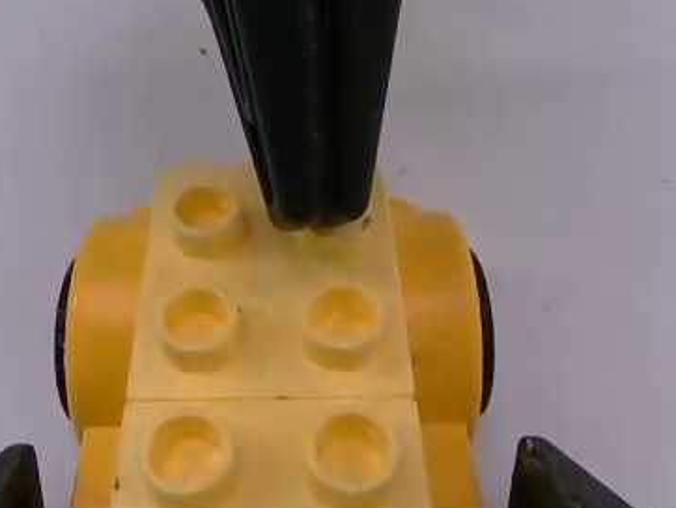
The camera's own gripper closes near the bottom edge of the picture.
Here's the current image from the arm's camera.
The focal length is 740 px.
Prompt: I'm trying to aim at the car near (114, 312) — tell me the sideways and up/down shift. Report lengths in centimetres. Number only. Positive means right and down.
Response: -2.2, -2.0

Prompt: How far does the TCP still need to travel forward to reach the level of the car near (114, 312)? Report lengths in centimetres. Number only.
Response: 1.0

